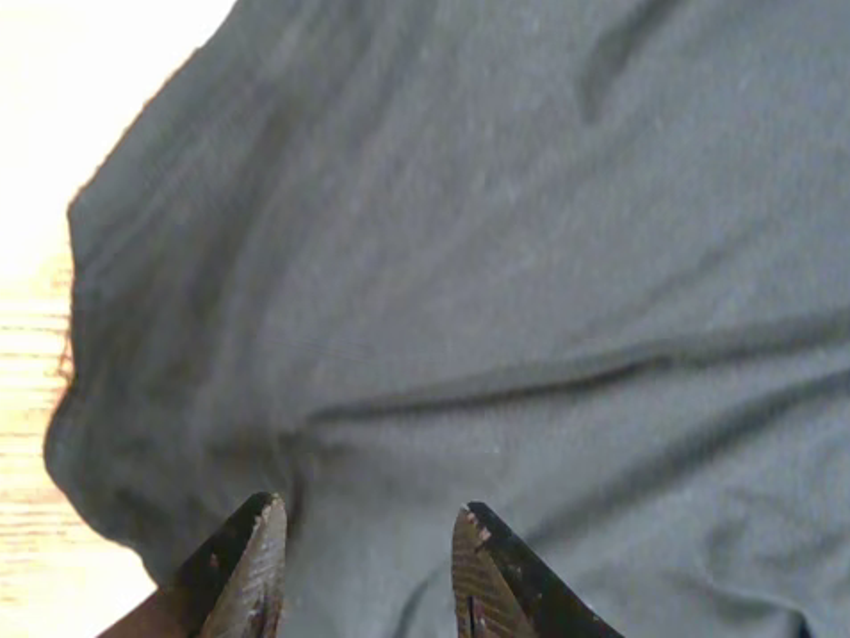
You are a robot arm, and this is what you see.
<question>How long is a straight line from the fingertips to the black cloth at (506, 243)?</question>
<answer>Something like 15.5 cm.</answer>
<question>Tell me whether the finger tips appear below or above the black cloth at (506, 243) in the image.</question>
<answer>In the image, the finger tips are below the black cloth at (506, 243).</answer>
